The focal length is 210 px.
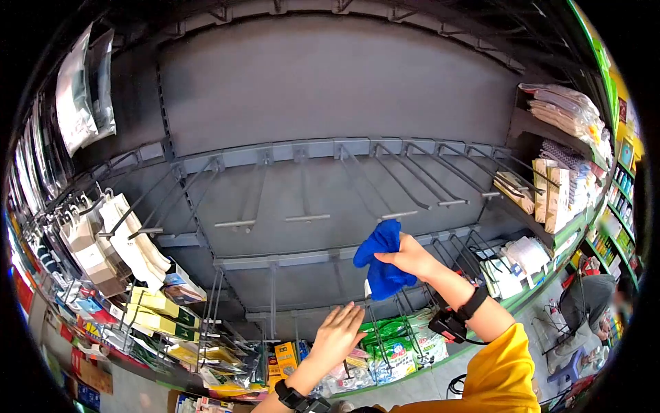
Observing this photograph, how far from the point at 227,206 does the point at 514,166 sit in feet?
2.557

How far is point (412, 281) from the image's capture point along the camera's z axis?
34.7 cm

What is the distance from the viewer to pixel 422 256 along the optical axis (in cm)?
30.2

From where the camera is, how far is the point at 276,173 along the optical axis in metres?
0.397

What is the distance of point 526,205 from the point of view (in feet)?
1.375

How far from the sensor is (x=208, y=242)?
0.503 metres

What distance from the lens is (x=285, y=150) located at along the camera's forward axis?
363 millimetres

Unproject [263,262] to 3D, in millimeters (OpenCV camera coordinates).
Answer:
(-171, 144, 531)

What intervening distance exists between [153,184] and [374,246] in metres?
0.470

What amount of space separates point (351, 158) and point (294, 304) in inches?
22.17

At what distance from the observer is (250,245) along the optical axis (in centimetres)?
50.8

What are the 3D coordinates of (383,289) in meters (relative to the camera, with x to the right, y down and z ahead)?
(0.101, 0.148, 0.354)

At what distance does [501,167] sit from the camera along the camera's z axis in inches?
17.71

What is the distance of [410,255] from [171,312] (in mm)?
533

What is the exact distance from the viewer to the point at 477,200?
0.610 meters

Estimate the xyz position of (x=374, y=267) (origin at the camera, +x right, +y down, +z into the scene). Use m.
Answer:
(0.086, 0.111, 0.375)
